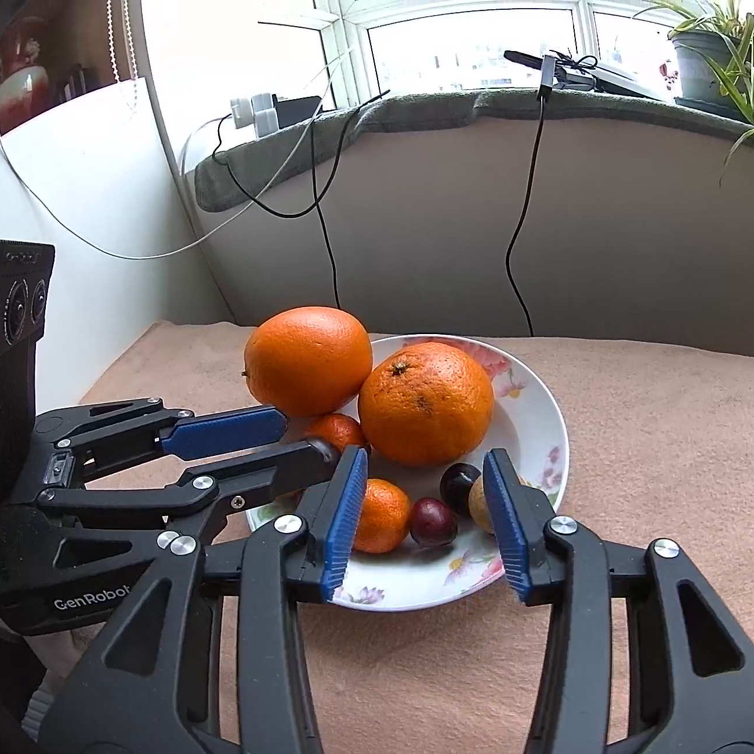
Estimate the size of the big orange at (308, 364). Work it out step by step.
Real span ≈ 6.0 cm
Endpoints: (304, 307), (312, 415)
Apparent span = sqrt((312 - 304)^2 + (415 - 307)^2) = 108 px
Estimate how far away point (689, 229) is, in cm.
28.2
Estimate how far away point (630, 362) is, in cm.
23.7
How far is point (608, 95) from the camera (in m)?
0.232
